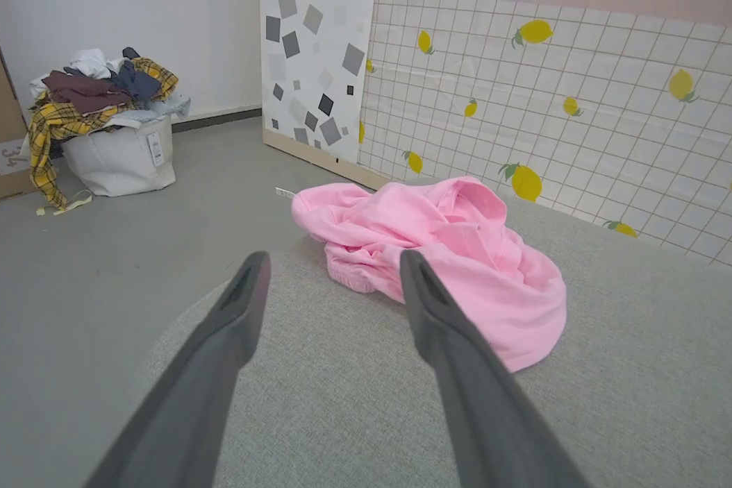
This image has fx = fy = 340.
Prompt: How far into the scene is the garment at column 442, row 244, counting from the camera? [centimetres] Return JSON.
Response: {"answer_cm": 27.9}

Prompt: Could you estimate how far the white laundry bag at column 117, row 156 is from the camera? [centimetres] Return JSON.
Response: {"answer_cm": 108.3}

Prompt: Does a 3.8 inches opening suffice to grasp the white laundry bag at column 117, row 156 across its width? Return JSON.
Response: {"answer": false}

